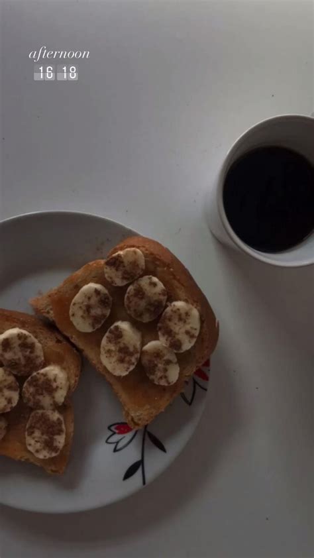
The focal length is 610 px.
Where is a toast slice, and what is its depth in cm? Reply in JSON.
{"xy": [136, 381], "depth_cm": 38.5}
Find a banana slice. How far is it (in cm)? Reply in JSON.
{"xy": [120, 348], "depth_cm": 37.6}
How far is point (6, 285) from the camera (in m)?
0.398
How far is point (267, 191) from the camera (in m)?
0.370
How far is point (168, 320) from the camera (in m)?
0.375
